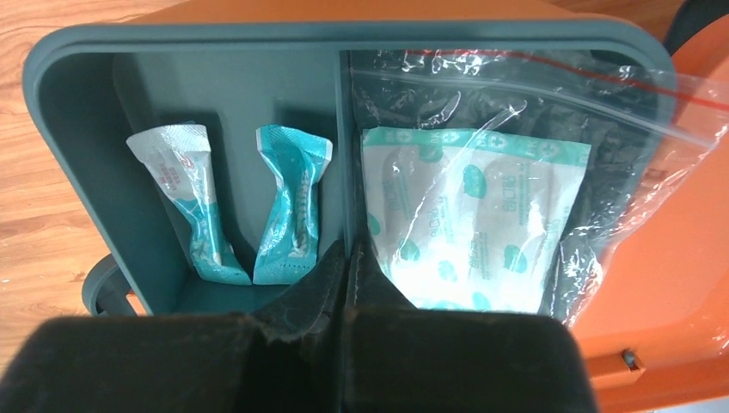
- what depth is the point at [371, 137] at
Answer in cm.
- ~12.3 cm
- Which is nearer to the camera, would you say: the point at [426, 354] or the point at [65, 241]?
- the point at [426, 354]
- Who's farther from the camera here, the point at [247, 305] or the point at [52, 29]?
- the point at [52, 29]
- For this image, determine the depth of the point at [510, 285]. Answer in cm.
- ~13.7 cm
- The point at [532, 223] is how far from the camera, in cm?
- ~12.7 cm
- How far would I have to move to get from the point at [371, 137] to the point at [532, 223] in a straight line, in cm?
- ~6.3 cm
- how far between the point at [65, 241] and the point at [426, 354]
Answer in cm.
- ~37.0 cm
